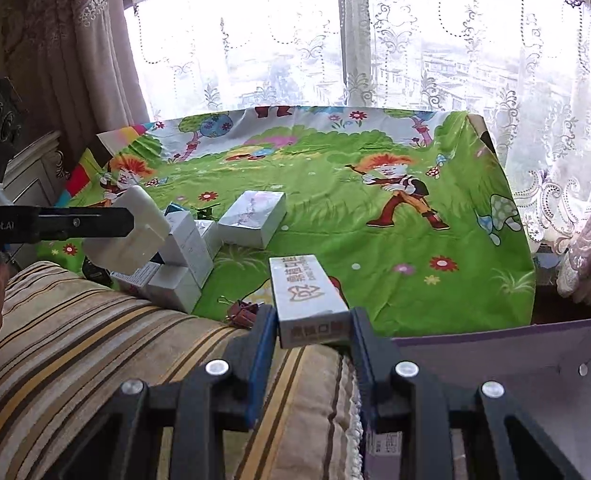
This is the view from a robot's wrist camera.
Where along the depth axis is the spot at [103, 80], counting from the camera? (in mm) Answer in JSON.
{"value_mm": 544}
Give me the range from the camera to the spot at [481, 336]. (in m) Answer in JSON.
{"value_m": 0.227}
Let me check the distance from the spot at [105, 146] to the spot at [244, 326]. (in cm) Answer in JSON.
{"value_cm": 61.8}
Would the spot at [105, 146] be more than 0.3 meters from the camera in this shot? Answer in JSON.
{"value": true}
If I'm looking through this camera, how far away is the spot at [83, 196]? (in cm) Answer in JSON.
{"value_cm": 52.6}
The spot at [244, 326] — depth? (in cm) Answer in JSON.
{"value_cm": 27.2}
